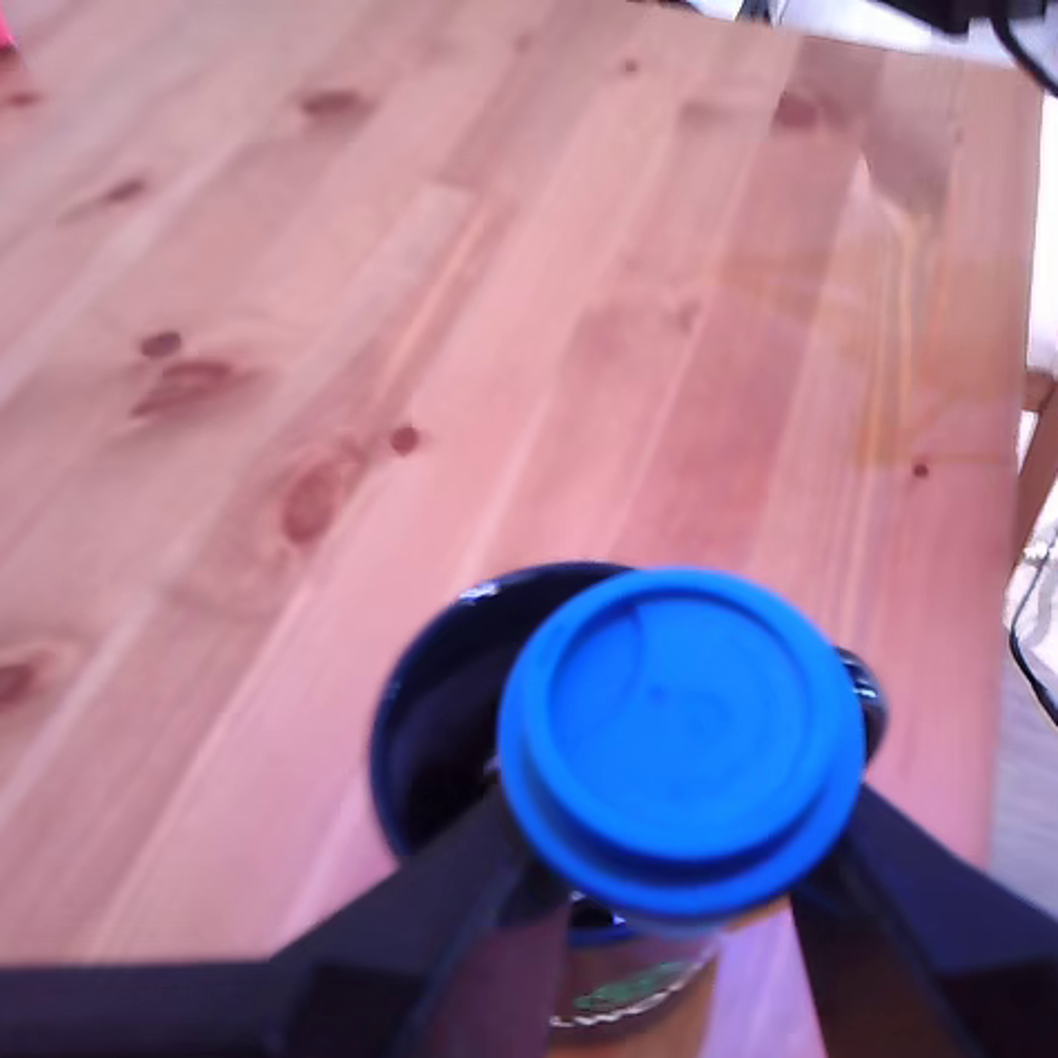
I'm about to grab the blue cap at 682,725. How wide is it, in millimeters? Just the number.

36

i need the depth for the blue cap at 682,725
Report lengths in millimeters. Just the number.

97

